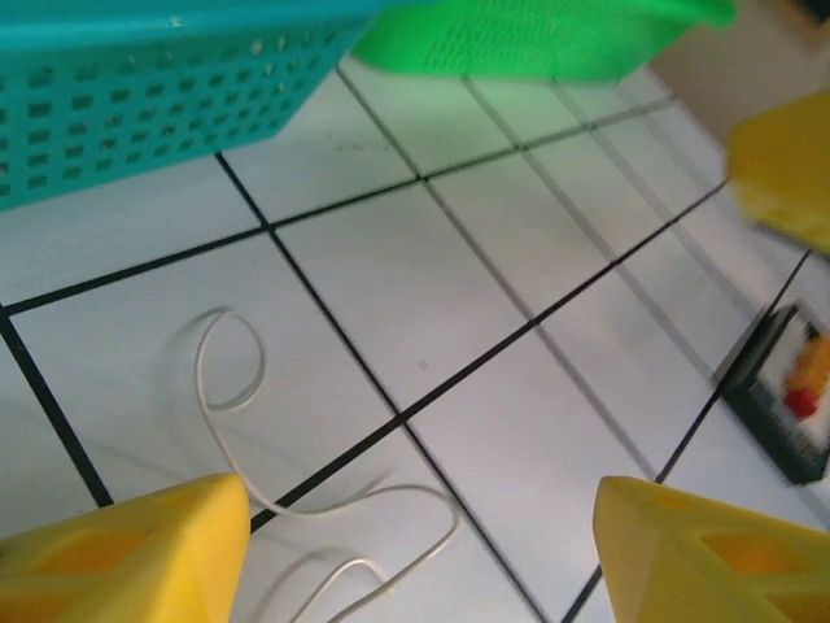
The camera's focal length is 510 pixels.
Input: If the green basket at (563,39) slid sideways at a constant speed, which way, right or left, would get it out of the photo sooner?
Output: right
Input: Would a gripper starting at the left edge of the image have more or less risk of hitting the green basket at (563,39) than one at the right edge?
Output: less
